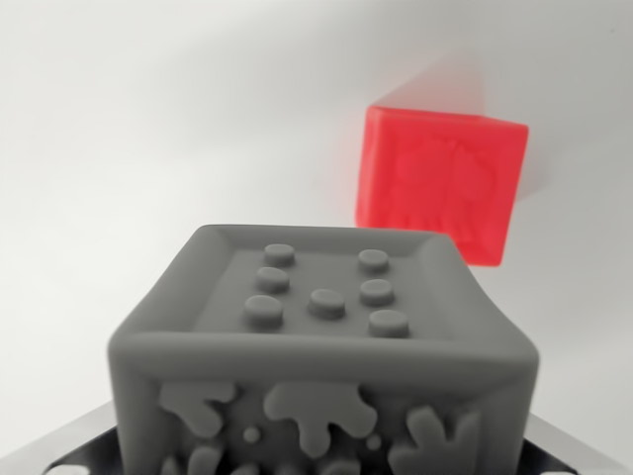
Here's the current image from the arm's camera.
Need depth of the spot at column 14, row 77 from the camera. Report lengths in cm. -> about 22.5 centimeters
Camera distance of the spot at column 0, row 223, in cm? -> about 24.5 centimeters
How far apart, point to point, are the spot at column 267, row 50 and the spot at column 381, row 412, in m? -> about 0.185 meters
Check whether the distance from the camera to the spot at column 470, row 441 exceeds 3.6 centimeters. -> yes
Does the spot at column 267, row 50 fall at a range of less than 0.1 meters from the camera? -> no
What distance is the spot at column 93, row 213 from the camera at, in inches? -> about 9.6 inches
